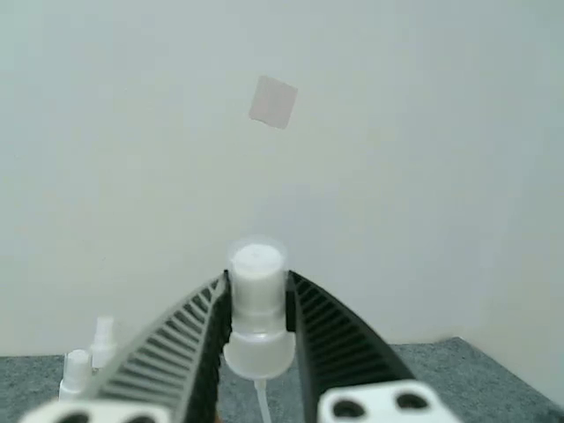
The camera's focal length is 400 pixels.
* **sensor-to-pixel (400, 219) distance (centimetres):** 66.4
* **distance between pixel (83, 343) and pixel (341, 357) (centimetres):** 51.8
* **distance camera to pixel (83, 343) (centimetres):** 51.3
* **pixel (57, 87) depth (from camera) (centimetres):** 42.8
* **camera depth of pixel (111, 296) (centimetres):** 51.1
* **distance camera to pixel (341, 357) (centimetres):** 9.0
* **distance pixel (507, 181) to pixel (111, 296) (centimetres):** 69.2
* **3D distance between pixel (465, 352) and pixel (57, 87) (centimetres):** 80.3
